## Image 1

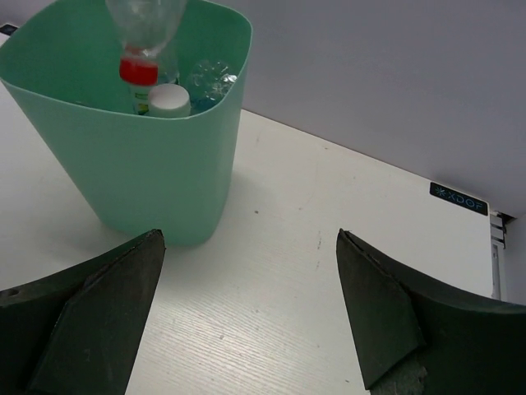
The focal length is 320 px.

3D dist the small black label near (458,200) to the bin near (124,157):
578 millimetres.
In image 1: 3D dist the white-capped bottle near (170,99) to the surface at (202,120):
64 millimetres.
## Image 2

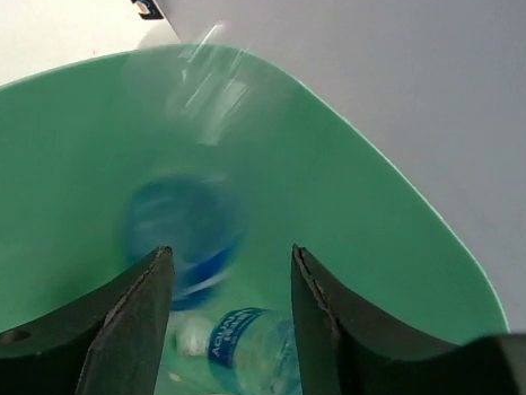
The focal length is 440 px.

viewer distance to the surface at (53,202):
208 millimetres.
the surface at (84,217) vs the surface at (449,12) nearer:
The surface at (84,217).
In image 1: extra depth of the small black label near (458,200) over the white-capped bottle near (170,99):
288 millimetres.
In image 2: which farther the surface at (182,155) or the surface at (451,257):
The surface at (182,155).
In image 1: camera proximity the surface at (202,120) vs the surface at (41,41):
The surface at (202,120).
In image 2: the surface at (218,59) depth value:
220 millimetres.
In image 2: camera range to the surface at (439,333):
215 millimetres.
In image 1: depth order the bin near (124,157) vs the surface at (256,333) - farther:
The surface at (256,333).
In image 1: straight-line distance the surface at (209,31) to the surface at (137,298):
364 millimetres.
